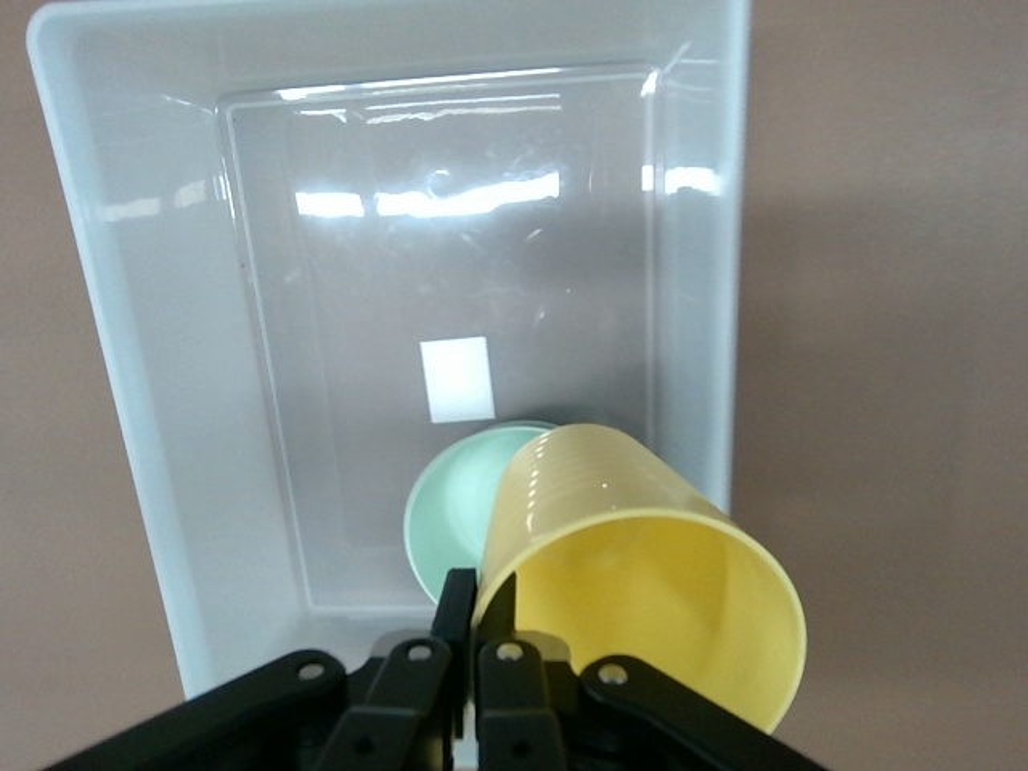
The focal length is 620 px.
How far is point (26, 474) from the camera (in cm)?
37.7
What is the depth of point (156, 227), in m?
0.274
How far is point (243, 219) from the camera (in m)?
0.326
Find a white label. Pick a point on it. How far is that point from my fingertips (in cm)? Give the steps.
Where the fingertips would meet: pixel (480, 627), depth ≈ 16.4 cm
White label: pixel (456, 379), depth ≈ 34.2 cm
Ahead = object depth - fingertip depth = 34.2 - 16.4 = 17.8 cm
Right of the fingertips ≈ -2.4 cm
Down from the fingertips ≈ -6.9 cm
Total distance = √(ahead² + right² + down²) = √(17.8² + (-2.4)² + (-6.9)²) = 19.2 cm
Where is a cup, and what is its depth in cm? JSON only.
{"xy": [643, 579], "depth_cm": 20.7}
